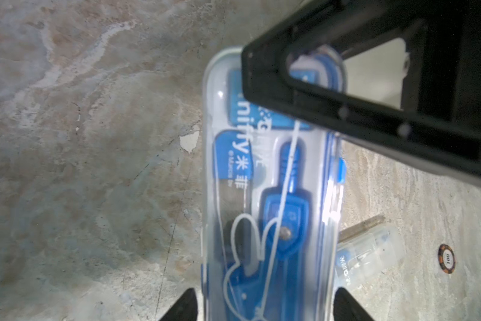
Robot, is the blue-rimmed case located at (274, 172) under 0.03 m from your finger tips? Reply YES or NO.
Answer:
NO
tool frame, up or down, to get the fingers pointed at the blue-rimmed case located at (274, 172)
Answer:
up
